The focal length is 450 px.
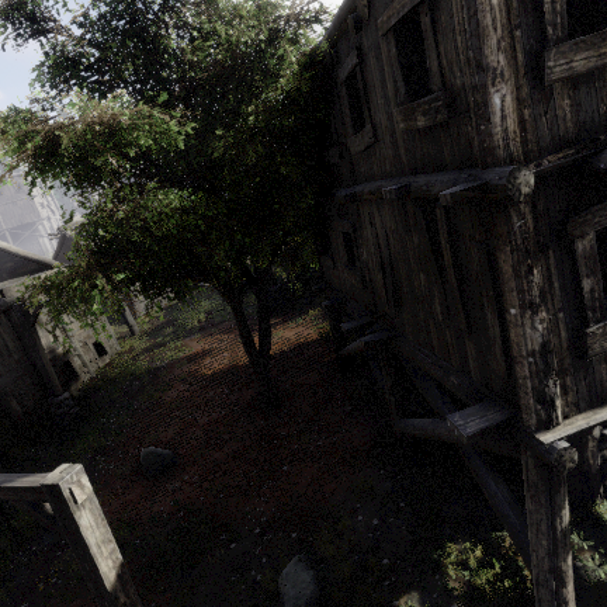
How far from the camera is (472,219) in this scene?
5.04 meters

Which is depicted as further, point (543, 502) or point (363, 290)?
point (363, 290)

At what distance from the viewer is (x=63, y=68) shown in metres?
9.93

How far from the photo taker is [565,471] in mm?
4811

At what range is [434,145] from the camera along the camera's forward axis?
5484 mm

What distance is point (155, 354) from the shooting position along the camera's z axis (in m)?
20.8

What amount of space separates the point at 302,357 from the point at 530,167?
12.9 metres

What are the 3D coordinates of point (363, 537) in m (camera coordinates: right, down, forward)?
(1.12, 4.42, 8.64)

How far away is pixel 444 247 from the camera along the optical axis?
5.75m

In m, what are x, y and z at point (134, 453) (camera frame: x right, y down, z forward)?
(-5.18, 4.55, 13.60)

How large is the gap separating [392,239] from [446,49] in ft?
10.7

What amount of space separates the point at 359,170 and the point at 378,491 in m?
6.56

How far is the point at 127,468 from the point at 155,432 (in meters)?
1.64

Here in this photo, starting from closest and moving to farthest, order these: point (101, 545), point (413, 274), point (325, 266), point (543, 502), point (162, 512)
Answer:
point (101, 545) → point (543, 502) → point (413, 274) → point (162, 512) → point (325, 266)

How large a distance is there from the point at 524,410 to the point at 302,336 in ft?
44.8

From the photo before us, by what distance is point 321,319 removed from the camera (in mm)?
19557

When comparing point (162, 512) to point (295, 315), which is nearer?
point (162, 512)

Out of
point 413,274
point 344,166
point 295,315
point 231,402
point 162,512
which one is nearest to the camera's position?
point 413,274

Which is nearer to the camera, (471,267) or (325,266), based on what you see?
(471,267)

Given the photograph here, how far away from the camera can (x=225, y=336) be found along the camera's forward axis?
20.9 metres

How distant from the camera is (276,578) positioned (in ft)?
27.1

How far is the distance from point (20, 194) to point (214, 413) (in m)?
53.0

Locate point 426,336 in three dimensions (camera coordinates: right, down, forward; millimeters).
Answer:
(1951, 519, 7275)
